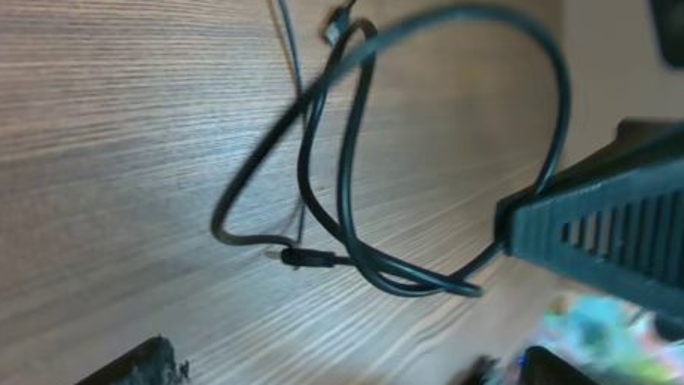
**Question:** How much is the distance from the spot at (324, 12) to the spot at (226, 315), in millimeters? Answer in JSON.
**Answer:** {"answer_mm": 222}

**Question:** How much is the distance from the spot at (115, 146) to the spot at (666, 118), in millimeters? Answer in JSON.
**Answer:** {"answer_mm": 830}

**Question:** How much is the distance from the spot at (549, 58) to the spot at (188, 81), in millimeters? Answer in JSON.
**Answer:** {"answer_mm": 635}

**Question:** is the spot at (666, 118) closer than 1100 mm to the camera
Answer in JSON.
**Answer:** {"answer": true}

